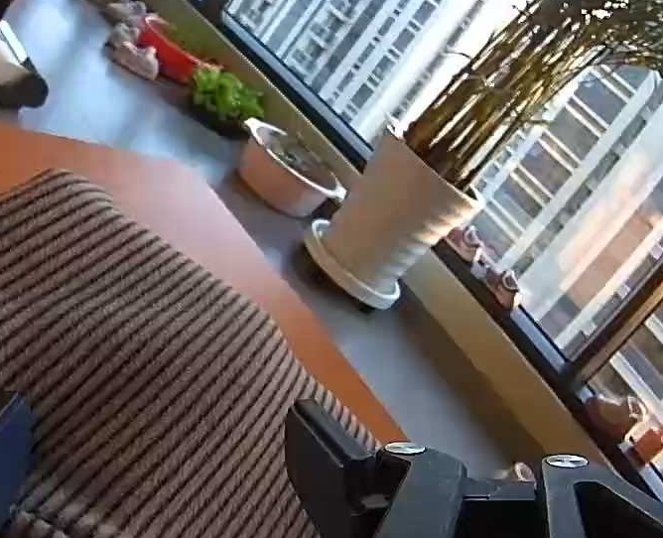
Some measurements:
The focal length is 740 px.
**Question:** Give me the depth of the surface at x=267, y=146. Give it in metres. Number only.
**Answer:** 2.23

**Question:** Tell me if the surface at x=250, y=1 is nearer to the camera than 1 meter. True or false?
**Answer:** false

**Question:** Is it the case that the surface at x=182, y=244 lies farther from the camera than the surface at x=592, y=432? True or false?
**Answer:** false

**Question:** Find out if the surface at x=276, y=281 is farther than 0.35 meters from the camera
True or false?
**Answer:** true

**Question:** Which is the more faraway one, the surface at x=134, y=22 or the surface at x=545, y=4?
**Answer:** surface at x=134, y=22

**Question:** distance from the surface at x=592, y=432 to the surface at x=182, y=244 in metres? Number only.
**Answer:** 1.81

**Question:** Not the pixel distance, the real one: how far is the surface at x=545, y=4 from the surface at x=250, y=1 in metres? Number only.
**Answer:** 1.46

**Question:** Not the pixel distance, the real one: how far is the surface at x=134, y=22 from the surface at x=267, y=146 in metres? Number only.
**Answer:** 0.84

